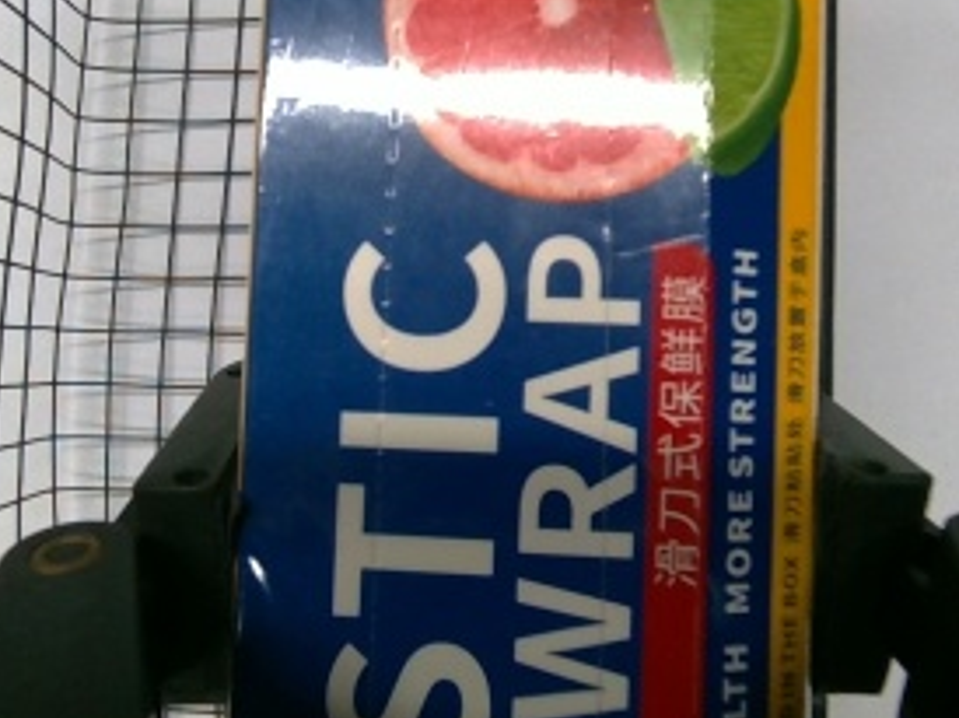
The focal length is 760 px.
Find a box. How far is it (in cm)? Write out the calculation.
Position in the image: (533, 295)
Edge pixels: (250, 341), (814, 358)
Size in the image = √((814 - 250)² + (358 - 341)²) = 564 px
True size ≈ 4.4 cm
Depth = focal length × true size / size in the image = 760 × 4.4 / 564 = 5.9 cm
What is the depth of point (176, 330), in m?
0.188
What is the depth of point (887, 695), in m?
0.162
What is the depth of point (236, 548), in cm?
6.1
